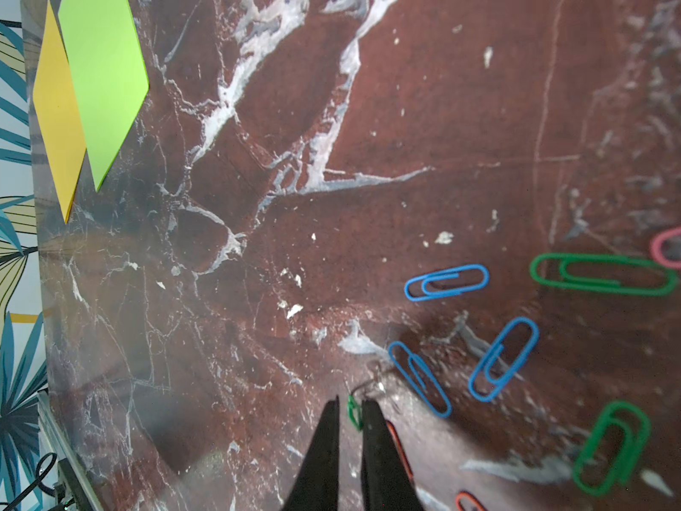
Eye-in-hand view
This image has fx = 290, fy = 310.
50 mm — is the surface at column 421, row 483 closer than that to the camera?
no
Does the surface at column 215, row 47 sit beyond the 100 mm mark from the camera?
yes
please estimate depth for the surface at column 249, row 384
166 mm
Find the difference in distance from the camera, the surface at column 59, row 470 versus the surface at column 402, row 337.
343 mm
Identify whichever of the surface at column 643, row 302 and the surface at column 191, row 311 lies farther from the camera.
the surface at column 191, row 311
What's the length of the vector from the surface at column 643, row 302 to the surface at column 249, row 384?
169 mm
